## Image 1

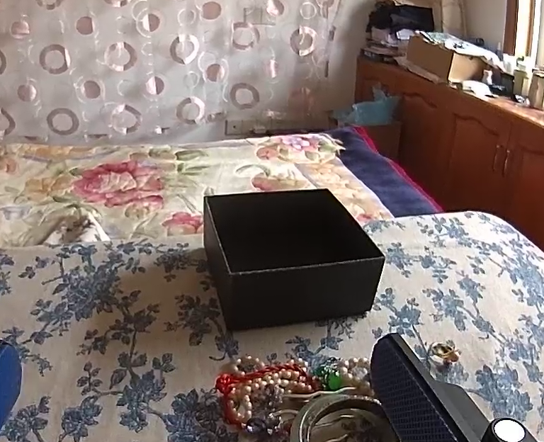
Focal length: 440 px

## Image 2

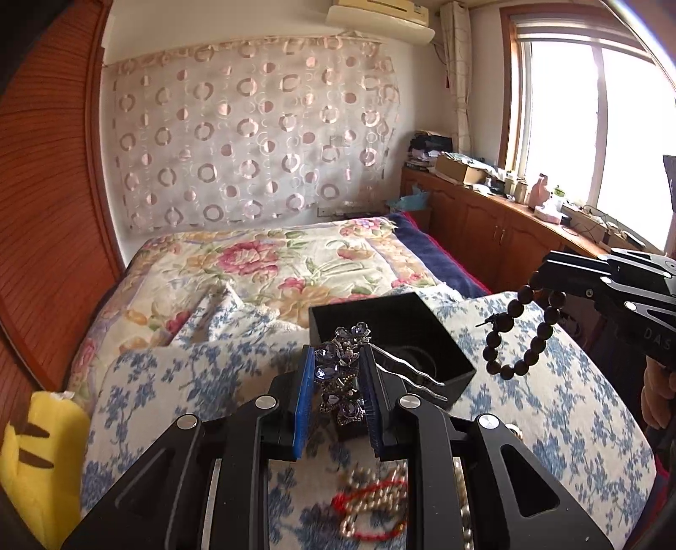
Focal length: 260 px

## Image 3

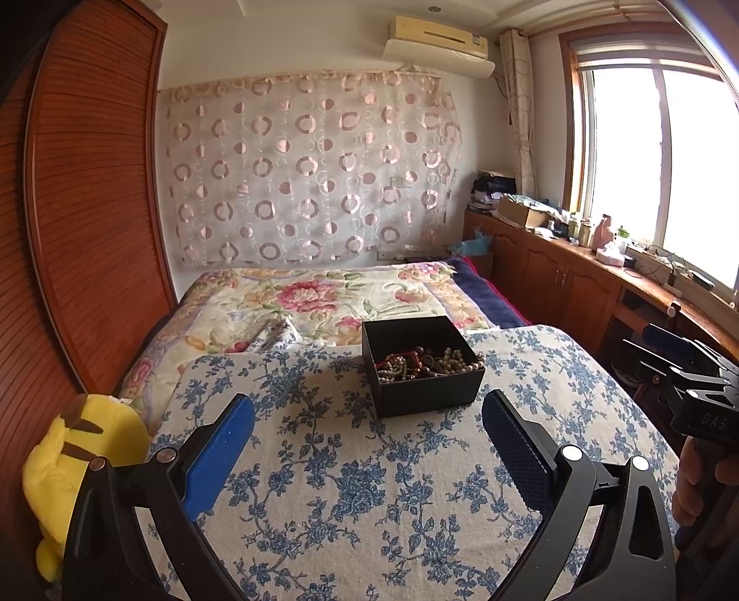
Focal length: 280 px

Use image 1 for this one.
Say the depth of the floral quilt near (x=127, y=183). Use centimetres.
121.6

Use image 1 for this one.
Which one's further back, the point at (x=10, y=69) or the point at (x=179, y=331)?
point at (x=10, y=69)

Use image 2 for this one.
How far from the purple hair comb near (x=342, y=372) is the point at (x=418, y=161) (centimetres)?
220.5

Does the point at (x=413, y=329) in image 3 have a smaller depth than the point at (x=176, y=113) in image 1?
Yes.

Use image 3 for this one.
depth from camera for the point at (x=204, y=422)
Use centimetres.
28.8

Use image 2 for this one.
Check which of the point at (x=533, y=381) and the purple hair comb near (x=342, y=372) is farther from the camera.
point at (x=533, y=381)

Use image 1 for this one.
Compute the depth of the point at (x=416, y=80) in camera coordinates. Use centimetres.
188.7

